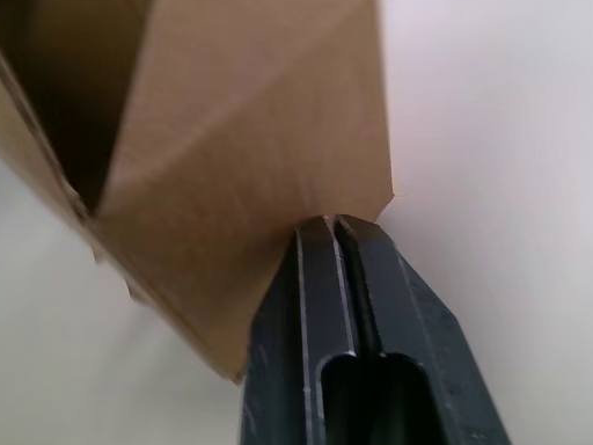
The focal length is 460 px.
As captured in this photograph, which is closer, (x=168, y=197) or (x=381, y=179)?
(x=168, y=197)

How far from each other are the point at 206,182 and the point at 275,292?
0.019 meters

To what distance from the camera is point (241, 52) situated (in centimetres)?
6.7

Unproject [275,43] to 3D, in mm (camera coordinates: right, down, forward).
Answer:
(-3, -28, 70)

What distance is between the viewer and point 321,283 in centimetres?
6.7

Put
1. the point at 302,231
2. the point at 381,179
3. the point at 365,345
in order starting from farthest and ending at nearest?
the point at 381,179, the point at 302,231, the point at 365,345

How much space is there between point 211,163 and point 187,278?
0.022 meters

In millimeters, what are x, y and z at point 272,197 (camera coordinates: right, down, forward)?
(-4, -4, 80)

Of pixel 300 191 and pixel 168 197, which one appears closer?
pixel 168 197

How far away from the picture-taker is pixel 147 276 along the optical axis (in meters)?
0.071

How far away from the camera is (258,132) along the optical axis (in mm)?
71

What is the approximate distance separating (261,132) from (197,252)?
0.87 inches

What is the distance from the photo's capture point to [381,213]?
5.04 inches

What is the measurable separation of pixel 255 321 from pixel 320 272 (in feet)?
0.039

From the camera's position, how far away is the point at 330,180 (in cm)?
9.6

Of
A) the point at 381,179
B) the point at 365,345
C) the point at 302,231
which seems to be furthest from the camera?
the point at 381,179

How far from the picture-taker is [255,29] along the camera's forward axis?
0.224 ft

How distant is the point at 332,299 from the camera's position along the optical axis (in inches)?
2.54

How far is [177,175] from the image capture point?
0.064m

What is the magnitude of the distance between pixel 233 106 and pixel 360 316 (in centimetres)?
3.5

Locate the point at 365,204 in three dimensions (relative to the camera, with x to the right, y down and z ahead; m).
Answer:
(0.017, -0.004, 0.114)

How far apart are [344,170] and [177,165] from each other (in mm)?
46

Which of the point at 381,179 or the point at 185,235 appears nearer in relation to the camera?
the point at 185,235
